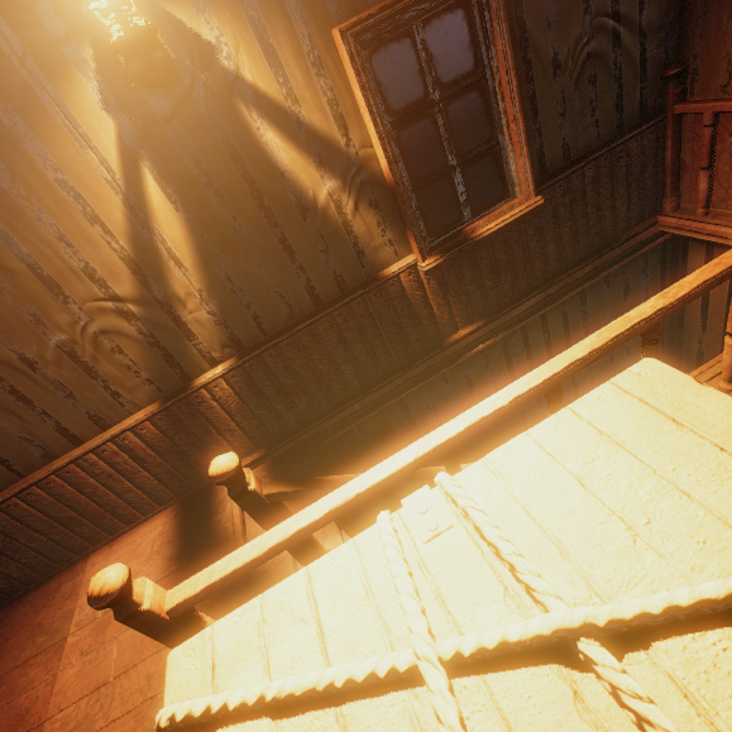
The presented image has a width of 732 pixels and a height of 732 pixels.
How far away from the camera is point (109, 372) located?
107 inches

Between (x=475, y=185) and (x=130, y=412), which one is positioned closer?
(x=130, y=412)

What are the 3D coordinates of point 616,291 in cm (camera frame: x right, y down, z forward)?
(245, -73, 400)

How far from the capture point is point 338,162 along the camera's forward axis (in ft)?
8.47

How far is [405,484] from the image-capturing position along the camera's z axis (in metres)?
2.22

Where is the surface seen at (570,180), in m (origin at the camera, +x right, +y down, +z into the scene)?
(1.60, -1.46, 3.18)

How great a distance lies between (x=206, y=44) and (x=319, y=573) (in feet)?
8.52

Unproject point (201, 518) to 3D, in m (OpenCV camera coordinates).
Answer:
(-1.27, 1.18, 3.13)

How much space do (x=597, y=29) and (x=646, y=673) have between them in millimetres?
3603

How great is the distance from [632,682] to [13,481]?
3.68 metres

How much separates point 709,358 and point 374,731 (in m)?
4.91

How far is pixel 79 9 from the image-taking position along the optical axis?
187 cm

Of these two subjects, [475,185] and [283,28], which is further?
[475,185]

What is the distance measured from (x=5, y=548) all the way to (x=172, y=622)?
8.22ft

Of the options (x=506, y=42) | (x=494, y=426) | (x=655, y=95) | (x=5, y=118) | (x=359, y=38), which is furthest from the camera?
(x=494, y=426)

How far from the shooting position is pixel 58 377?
8.65ft

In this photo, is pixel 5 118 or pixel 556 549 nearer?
pixel 556 549

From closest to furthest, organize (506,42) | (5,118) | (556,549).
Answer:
(556,549) < (5,118) < (506,42)

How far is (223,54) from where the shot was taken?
6.99 ft

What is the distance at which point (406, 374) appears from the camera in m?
3.49

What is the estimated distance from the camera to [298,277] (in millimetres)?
2858

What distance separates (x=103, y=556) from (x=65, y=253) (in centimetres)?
242

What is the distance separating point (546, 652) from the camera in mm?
1018
